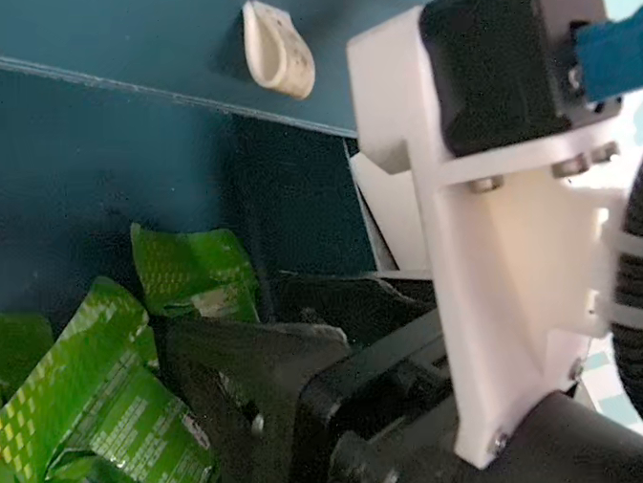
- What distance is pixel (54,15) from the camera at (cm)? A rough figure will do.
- It's roughly 13 centimetres from the lens.
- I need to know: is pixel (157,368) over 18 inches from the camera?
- no
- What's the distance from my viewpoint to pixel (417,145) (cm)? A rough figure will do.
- Somewhere near 14 centimetres.
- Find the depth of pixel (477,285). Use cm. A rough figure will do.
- Around 14 centimetres.
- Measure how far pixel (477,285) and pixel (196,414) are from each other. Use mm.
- Straight line: 103 millimetres.
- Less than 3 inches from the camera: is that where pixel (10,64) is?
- no
